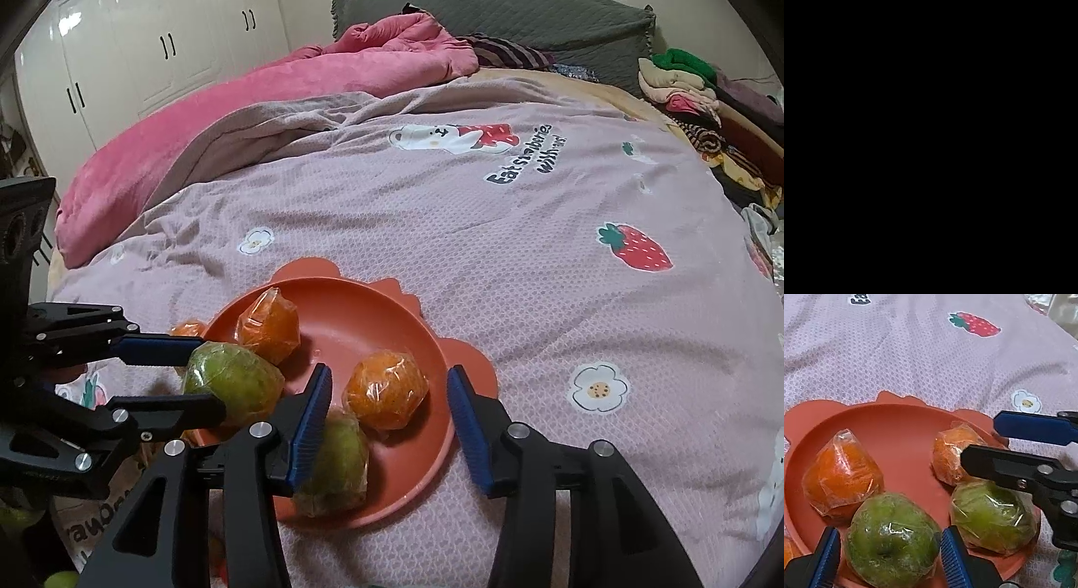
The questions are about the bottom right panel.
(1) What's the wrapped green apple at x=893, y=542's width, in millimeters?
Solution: 41 mm
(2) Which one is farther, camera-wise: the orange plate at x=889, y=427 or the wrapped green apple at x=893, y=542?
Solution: the orange plate
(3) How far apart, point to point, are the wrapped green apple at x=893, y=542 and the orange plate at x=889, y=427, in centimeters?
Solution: 9.6 cm
